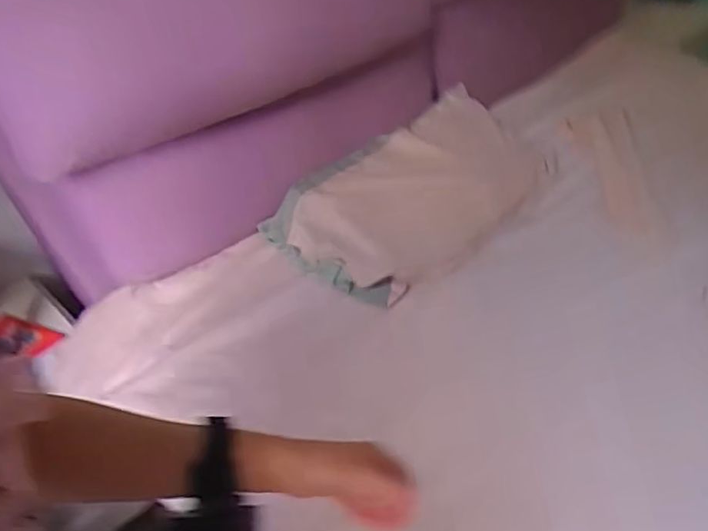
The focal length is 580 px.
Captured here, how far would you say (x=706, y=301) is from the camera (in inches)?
39.82

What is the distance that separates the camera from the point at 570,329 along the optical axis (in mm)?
1020

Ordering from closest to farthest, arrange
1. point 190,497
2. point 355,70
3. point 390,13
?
1. point 190,497
2. point 390,13
3. point 355,70

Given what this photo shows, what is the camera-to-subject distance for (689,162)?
155.7 centimetres

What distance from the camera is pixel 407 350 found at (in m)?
1.028

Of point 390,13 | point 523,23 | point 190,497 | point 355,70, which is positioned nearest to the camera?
point 190,497

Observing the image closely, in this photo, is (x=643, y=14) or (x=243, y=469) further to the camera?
(x=643, y=14)

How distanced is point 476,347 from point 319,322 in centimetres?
29.1

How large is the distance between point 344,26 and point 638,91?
0.906 m

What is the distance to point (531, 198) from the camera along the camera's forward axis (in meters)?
1.297

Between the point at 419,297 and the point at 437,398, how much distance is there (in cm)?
21.2

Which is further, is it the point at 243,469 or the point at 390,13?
the point at 390,13

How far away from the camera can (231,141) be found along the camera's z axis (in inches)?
44.51

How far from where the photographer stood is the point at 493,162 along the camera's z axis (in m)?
1.365

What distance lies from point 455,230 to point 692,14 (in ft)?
3.614

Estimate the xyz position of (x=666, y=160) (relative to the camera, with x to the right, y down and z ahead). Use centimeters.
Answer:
(87.4, -29.4, 155.5)

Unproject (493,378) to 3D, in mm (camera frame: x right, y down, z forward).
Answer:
(245, 199, 986)

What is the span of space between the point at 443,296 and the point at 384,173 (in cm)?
28.8

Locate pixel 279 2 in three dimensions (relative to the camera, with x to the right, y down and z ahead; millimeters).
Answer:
(-127, -478, 1168)

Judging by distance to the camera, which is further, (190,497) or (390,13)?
(390,13)

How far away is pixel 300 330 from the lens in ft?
3.534

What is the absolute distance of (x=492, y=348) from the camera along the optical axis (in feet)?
3.348

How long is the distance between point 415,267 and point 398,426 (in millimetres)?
323
